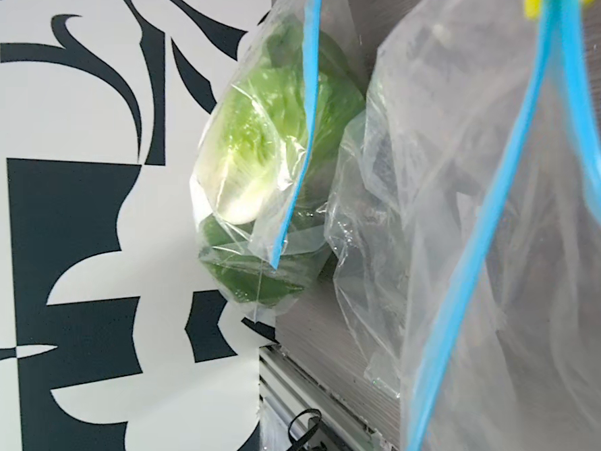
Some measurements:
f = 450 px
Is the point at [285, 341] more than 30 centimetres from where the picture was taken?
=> yes
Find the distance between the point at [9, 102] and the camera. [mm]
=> approx. 615 millimetres
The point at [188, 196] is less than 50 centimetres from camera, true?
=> no
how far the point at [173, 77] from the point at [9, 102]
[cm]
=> approx. 17.5 centimetres
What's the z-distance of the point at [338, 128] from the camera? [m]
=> approx. 0.344 metres
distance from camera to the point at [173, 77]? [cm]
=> approx. 66.7 centimetres
